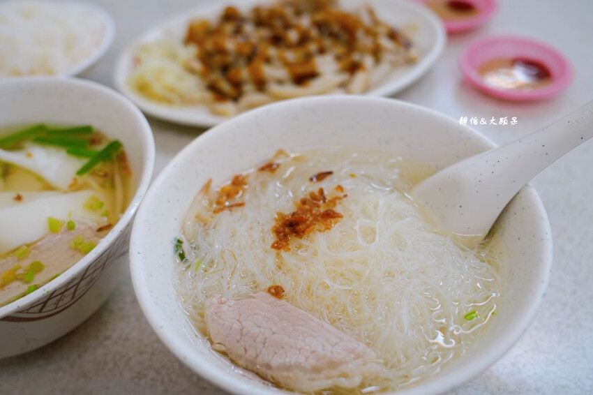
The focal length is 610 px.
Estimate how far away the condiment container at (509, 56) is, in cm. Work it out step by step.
Endpoints: (459, 68), (571, 68)
True size ≈ 8.3 cm
Size in the image = 571 - 459 = 112 px
Depth = focal length * true size / size in the image = 610 * 8.3 / 112 = 45.2 cm
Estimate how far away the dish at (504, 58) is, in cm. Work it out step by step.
Endpoints: (459, 68), (571, 68)
True size ≈ 8.3 cm
Size in the image = 571 - 459 = 112 px
Depth = focal length * true size / size in the image = 610 * 8.3 / 112 = 45.2 cm
